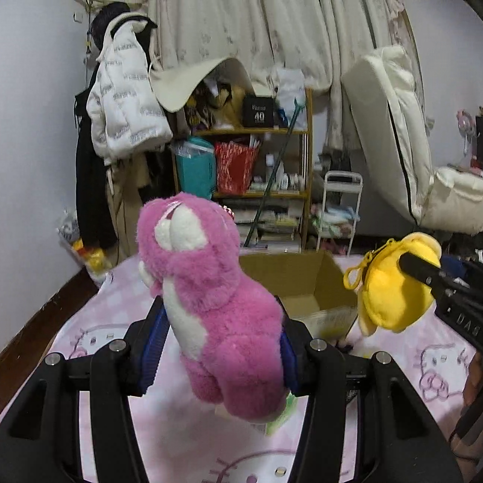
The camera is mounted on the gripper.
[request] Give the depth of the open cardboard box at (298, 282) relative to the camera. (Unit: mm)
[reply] 411 millimetres.
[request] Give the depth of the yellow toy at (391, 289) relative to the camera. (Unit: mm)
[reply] 156 millimetres.
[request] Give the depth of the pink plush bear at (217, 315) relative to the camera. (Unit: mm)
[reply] 82 millimetres.
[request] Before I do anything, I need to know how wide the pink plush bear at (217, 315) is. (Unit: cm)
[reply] 4.3 centimetres.
